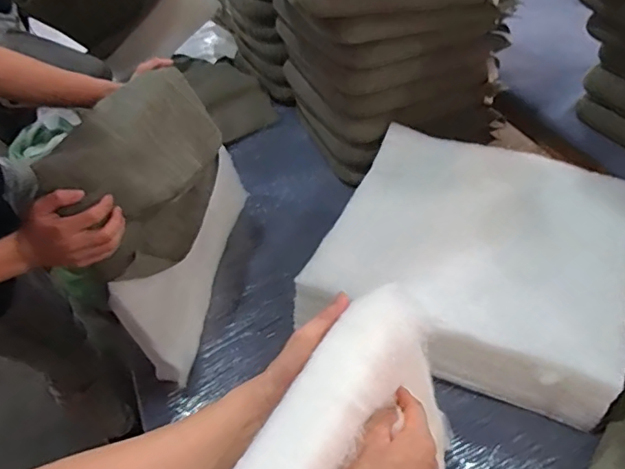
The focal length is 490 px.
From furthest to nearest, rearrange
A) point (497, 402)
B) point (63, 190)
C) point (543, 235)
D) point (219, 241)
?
point (219, 241), point (543, 235), point (497, 402), point (63, 190)

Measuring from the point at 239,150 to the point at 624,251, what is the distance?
96.9 centimetres

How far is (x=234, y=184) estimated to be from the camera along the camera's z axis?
3.966 feet

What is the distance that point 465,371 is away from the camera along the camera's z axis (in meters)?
0.824

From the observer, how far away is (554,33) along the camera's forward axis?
4.775 feet

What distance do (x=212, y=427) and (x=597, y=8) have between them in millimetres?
1103

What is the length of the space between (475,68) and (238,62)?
0.905m

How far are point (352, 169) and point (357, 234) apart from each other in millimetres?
345

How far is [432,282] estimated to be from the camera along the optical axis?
87.7cm

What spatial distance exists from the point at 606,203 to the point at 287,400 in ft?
2.778

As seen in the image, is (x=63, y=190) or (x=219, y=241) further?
(x=219, y=241)

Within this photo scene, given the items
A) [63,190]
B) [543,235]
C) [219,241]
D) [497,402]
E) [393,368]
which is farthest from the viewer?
[219,241]

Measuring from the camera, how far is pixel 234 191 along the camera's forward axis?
120.2 cm

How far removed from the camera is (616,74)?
107.8 centimetres

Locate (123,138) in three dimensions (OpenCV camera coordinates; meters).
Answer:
(-0.287, -0.145, 0.764)

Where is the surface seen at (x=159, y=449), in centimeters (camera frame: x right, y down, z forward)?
(-13.0, 18.3, 42.6)

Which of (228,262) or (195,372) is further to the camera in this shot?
(228,262)

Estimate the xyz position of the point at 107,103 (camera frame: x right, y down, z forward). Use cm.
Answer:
(-33.1, -21.1, 81.4)

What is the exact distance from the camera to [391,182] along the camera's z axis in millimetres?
1052

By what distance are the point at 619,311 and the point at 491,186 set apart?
341 mm

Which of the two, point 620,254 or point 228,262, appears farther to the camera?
point 228,262

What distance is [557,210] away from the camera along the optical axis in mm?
972

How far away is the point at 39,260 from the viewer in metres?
0.696
